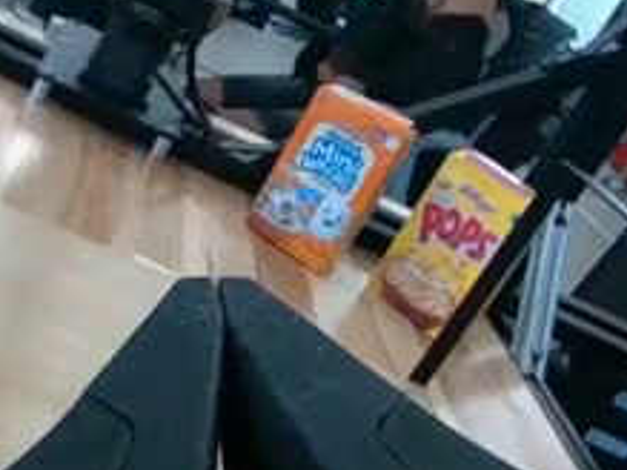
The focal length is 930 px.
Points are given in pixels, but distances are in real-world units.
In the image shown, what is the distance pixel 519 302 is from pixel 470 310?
14.3 cm

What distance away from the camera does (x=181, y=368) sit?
7.9 centimetres

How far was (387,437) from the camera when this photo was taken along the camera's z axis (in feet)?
0.232

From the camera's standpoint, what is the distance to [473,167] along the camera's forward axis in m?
0.700

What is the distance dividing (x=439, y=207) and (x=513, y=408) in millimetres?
148

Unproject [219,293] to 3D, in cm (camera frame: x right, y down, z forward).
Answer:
(-1.1, 0.6, 10.1)

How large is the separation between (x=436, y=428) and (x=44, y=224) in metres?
0.384

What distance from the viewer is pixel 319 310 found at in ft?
2.121

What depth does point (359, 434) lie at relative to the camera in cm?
7.0

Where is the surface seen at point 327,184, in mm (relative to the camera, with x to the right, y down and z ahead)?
(8, -37, 689)

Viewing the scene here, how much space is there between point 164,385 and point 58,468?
0.050ft

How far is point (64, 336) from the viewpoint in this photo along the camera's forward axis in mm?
359

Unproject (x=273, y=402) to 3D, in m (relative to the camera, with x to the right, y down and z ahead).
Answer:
(-0.004, 0.013, 0.077)

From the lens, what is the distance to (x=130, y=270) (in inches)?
17.51

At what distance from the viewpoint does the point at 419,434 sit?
0.071 meters

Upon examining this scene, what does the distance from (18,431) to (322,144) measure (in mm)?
422

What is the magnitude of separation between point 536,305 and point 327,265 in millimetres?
179

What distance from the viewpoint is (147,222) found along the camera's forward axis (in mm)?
617
